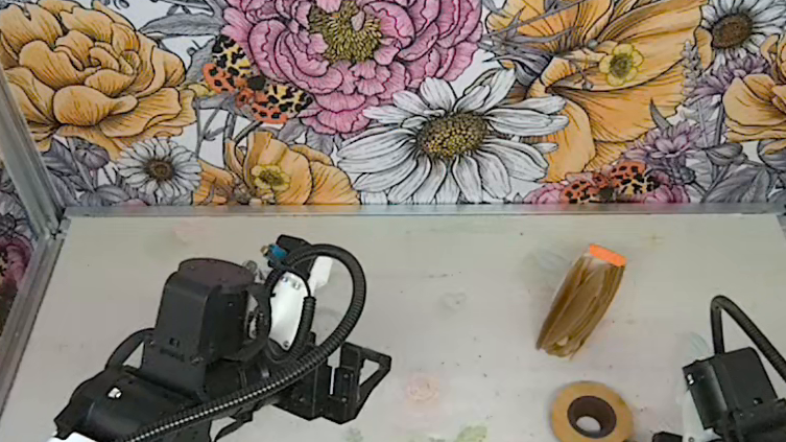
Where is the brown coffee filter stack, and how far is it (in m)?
(582, 296), 1.047 m
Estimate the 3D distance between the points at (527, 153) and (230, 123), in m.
0.45
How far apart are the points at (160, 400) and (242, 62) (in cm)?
67.5
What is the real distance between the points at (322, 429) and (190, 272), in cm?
46.0
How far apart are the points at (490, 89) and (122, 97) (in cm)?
52.4
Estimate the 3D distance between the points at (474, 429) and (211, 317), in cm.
51.2
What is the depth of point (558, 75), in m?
1.11
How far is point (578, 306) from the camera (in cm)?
104.9
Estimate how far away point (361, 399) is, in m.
0.69
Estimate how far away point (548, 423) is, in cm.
100.2
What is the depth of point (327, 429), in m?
1.00
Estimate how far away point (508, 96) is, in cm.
113.4
